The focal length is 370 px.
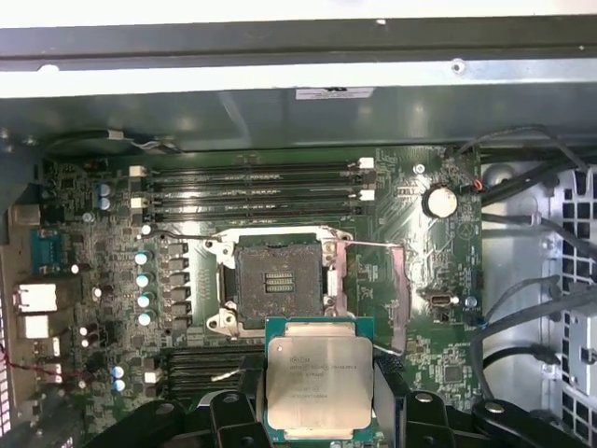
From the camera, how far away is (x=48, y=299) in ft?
0.744

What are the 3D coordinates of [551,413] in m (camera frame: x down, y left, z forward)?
(0.142, -0.195, 0.281)

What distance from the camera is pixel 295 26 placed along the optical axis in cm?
10.3

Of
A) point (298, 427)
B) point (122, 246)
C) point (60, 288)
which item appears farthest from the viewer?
point (122, 246)

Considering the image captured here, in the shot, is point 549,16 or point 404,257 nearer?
point 549,16

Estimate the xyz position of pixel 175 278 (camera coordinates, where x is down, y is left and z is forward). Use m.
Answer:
(0.034, 0.084, 0.252)

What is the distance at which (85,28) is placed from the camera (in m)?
0.101

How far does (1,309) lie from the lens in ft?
0.715

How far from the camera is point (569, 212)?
0.259 m

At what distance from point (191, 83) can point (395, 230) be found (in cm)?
18.8

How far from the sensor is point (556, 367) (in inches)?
10.78

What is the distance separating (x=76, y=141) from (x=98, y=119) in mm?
38

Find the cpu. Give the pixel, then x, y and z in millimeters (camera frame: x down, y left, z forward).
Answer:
[320, 378], at (59, -9, 144)

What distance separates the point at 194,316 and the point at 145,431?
0.172 metres

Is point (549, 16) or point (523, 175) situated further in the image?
point (523, 175)

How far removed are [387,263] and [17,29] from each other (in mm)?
226

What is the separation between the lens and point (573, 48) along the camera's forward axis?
10.7 cm

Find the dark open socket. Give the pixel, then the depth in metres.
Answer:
[279, 280], 0.256 metres

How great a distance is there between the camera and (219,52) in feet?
0.340

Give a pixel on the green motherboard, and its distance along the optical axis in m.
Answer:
(439, 344), 0.263 m
